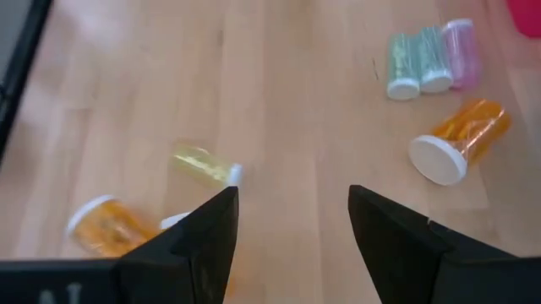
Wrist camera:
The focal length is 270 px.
> Give me the side offset to the pink-tinted bottle at (459, 30), measured from the fingertips. Tell me briefly.
17.0 cm right.
> Looking at this photo, what's the depth of the orange medicine bottle at (445, 151)? Tell me briefly.
Close to 20.2 cm.
> My hand camera: how far up or down to the pink-tinted bottle at (459, 30) from my aim? Answer in a sentence.
It's 7.4 cm up.
> Sideways, where's the orange medicine bottle at (445, 151) compared to the fingertips? Tell me briefly.
For the orange medicine bottle at (445, 151): 12.0 cm right.
